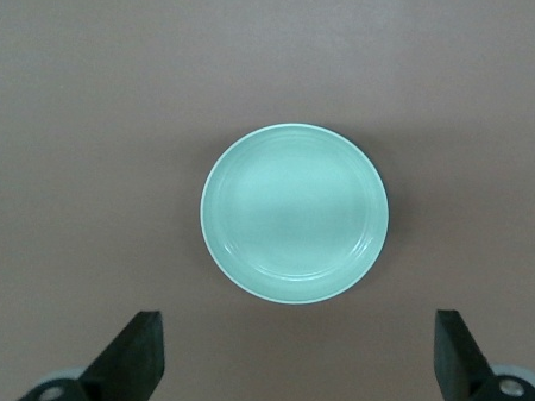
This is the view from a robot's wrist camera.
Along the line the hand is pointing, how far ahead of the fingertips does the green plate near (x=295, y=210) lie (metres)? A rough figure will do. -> 0.34 metres
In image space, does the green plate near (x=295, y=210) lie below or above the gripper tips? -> above
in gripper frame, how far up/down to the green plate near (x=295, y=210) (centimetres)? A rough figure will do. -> down 4 centimetres
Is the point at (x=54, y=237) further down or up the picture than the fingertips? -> up
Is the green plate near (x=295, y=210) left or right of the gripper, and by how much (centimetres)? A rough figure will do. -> left 3 centimetres
